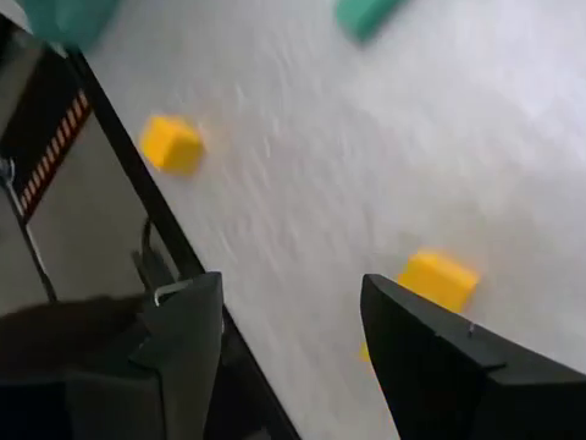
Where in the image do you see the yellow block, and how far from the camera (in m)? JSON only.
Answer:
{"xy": [436, 280], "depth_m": 0.192}

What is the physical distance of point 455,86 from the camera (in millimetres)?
209

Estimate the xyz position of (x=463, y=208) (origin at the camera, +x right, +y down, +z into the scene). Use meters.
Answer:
(0.087, -0.006, 0.211)

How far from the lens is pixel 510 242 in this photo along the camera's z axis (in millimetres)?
202

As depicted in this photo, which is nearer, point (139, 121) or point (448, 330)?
point (448, 330)

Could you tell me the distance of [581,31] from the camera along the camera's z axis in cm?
18.3

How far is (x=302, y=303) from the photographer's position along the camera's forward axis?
26.5cm

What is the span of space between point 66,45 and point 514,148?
1.218ft

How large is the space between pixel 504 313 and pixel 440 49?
0.14 m

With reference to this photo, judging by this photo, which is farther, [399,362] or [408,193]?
[408,193]

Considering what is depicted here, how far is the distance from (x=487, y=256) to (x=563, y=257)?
0.100 feet

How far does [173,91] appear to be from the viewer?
0.32m

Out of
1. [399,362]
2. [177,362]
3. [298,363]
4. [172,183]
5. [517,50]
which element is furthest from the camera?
[172,183]

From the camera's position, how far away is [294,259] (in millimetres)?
266

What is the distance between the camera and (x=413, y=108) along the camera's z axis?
0.725ft

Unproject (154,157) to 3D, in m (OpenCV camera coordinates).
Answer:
(-0.102, -0.046, 0.285)

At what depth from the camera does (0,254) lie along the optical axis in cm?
200.6
